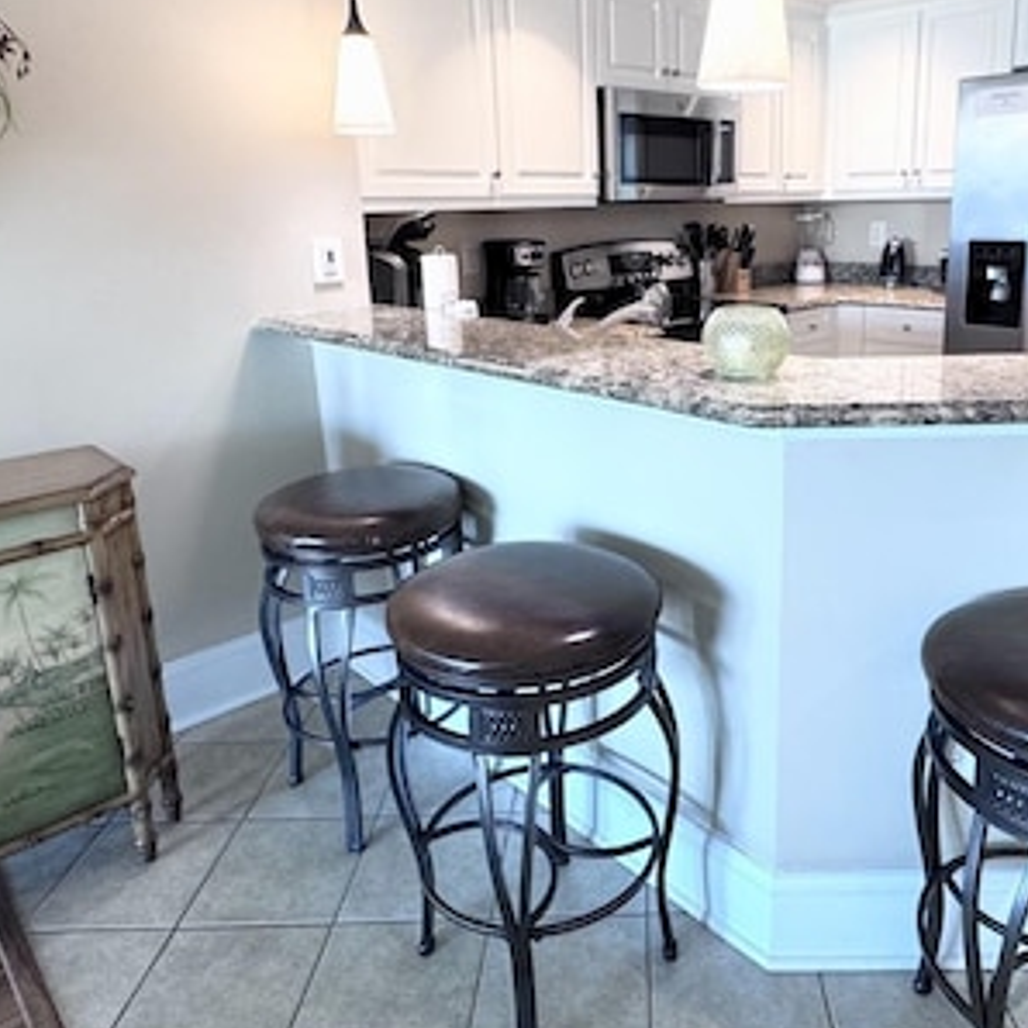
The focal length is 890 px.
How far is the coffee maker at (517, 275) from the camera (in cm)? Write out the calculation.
Edge pixels: (517, 238), (517, 320)
Real size ≈ 31.7 cm
Size in the image = 320 - 238 = 82 px
Distance = focal length × real size / size in the image = 890 × 31.7 / 82 = 344.1 cm
